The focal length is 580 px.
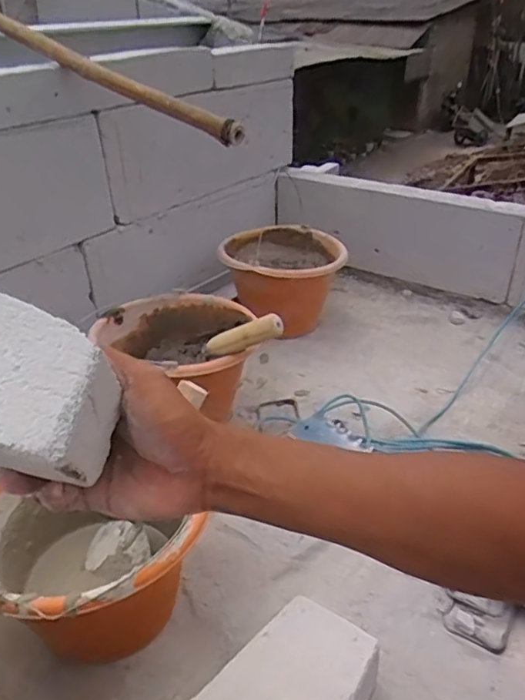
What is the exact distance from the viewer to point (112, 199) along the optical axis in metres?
1.06

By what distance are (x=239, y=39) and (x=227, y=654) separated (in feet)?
4.32

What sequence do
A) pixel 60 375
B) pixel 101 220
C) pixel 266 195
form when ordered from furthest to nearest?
pixel 266 195 → pixel 101 220 → pixel 60 375

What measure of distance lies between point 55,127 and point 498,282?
90.9 centimetres

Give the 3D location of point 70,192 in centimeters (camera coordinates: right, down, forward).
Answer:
(-32.5, -26.6, 99.1)

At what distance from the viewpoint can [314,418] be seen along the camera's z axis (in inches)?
33.11

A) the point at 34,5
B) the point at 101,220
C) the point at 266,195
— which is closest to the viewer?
the point at 101,220

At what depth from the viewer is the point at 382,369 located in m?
1.08

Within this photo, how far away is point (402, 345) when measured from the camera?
3.774 feet

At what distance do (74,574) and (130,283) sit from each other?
0.61 m

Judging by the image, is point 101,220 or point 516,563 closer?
point 516,563

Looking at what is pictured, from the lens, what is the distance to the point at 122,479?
346 millimetres

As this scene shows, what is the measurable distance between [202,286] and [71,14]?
0.92m

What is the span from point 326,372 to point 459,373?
0.24 meters

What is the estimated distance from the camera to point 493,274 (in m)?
1.23

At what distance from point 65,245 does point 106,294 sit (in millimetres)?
122

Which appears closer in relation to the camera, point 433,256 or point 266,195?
point 433,256

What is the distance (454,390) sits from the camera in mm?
1021

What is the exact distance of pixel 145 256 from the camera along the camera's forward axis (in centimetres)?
115.7

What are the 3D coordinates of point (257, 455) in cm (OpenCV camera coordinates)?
(-0.3, 6.1, 33.3)

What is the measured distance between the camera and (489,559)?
1.004 ft

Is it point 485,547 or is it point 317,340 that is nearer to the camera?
point 485,547

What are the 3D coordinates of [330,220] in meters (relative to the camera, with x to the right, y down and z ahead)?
(0.166, -0.315, 1.414)
